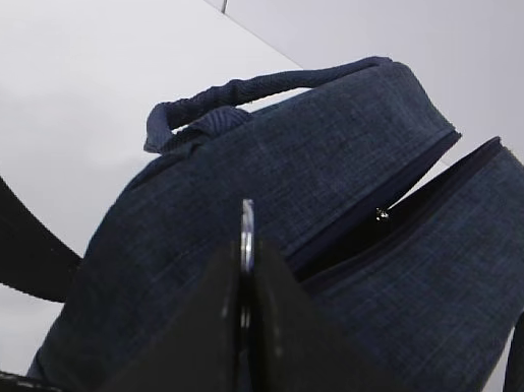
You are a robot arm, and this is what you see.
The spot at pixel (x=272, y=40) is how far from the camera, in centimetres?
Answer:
Somewhere near 64.6 centimetres.
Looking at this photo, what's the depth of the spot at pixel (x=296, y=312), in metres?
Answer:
Approximately 0.087 metres.
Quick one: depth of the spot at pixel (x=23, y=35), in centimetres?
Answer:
Somewhere near 52.1 centimetres.
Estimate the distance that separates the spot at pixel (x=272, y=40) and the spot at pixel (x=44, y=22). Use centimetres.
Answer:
Looks like 27.7 centimetres.
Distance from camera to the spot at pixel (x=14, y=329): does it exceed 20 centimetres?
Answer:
Yep.
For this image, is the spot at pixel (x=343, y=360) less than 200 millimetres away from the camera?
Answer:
Yep.
